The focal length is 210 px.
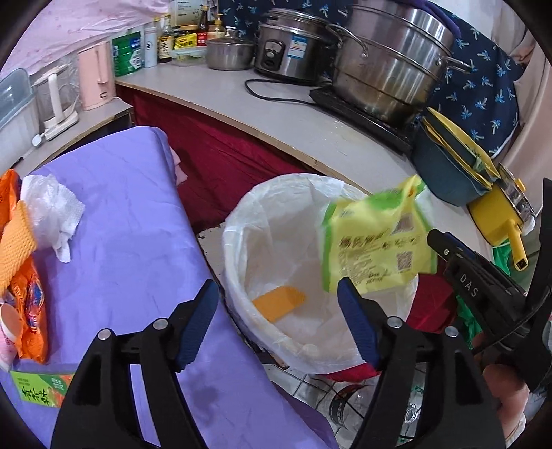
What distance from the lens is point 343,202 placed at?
0.638 feet

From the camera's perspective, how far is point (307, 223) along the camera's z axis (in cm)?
36.4

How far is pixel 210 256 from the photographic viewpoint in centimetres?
47.3

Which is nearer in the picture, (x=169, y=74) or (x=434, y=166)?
(x=434, y=166)

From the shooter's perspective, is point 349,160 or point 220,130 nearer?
point 349,160

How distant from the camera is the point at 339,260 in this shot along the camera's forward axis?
0.653 feet

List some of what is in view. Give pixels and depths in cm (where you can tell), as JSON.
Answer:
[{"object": "ribbed orange plastic strip", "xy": [279, 304]}, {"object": "crumpled white paper towel", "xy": [51, 210]}, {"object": "yellow-green printed plastic packet", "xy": [373, 241], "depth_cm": 19.8}, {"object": "white plastic bag", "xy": [241, 249], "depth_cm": 23.1}, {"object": "green printed carton", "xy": [41, 387]}, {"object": "orange snack wrapper", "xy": [29, 310]}]

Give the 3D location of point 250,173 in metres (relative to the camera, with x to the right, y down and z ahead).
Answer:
(-0.067, -0.132, 0.543)

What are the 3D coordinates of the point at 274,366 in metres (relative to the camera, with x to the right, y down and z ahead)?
(-0.009, 0.607, 0.757)

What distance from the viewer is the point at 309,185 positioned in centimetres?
31.2

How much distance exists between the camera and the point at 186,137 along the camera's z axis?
58.2 cm

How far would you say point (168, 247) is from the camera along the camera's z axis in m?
0.228

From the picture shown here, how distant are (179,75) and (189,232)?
596mm

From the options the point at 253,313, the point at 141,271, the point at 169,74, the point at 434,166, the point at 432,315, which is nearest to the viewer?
the point at 253,313

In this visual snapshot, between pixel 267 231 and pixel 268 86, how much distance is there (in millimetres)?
452

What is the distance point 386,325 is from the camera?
0.069 metres

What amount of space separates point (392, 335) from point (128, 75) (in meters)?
0.999

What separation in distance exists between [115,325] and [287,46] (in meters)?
0.734
